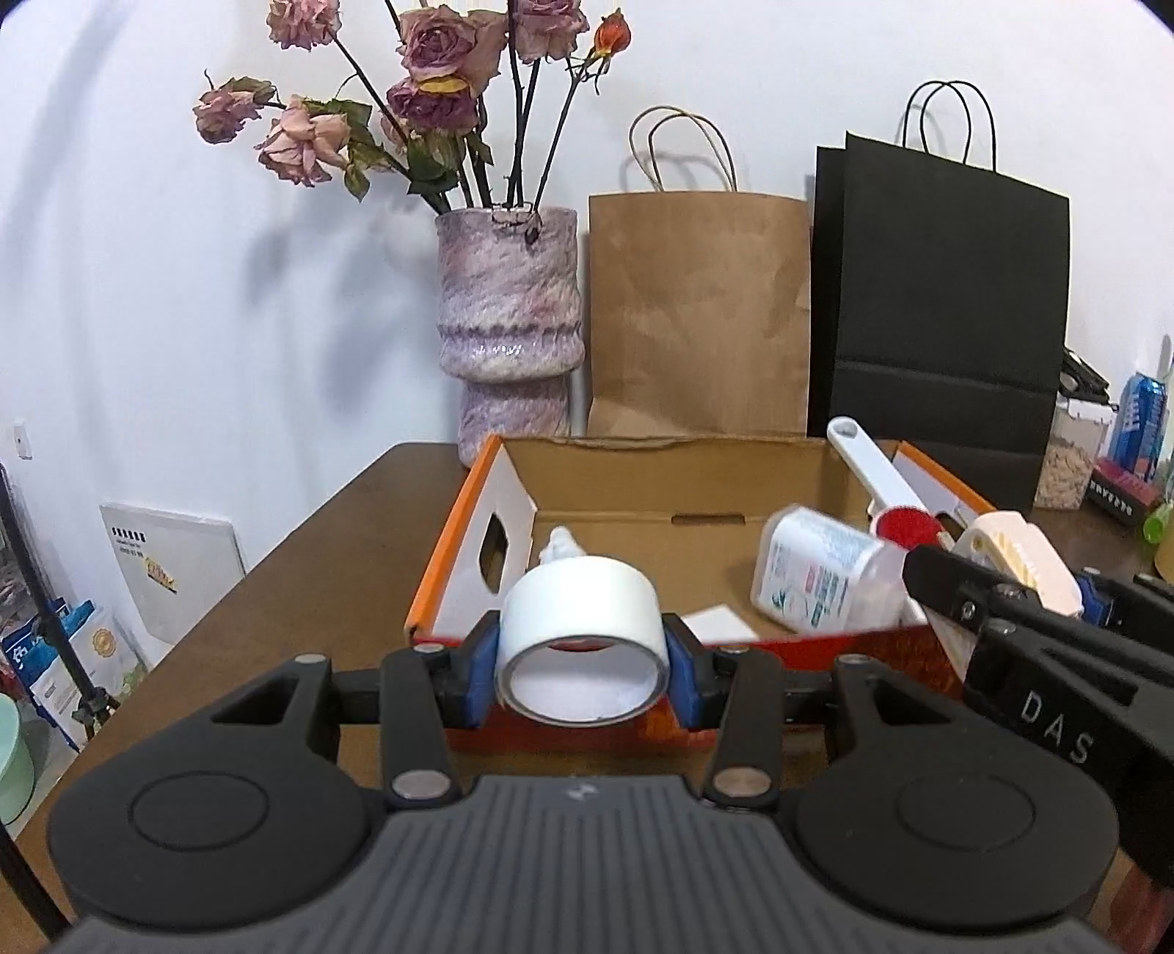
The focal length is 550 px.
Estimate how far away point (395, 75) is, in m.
0.443
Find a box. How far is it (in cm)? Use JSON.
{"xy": [679, 508], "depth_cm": 41.9}
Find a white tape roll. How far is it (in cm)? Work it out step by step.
Location: (580, 597)
Edge pixels: (499, 634), (666, 648)
Size in pixels = sqrt((666 - 499)^2 + (648 - 634)^2) = 168 px
Real size ≈ 3.9 cm
Depth = focal length * real size / size in pixels = 550 * 3.9 / 168 = 12.8 cm
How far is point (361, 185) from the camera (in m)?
0.365
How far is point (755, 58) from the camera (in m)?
0.399
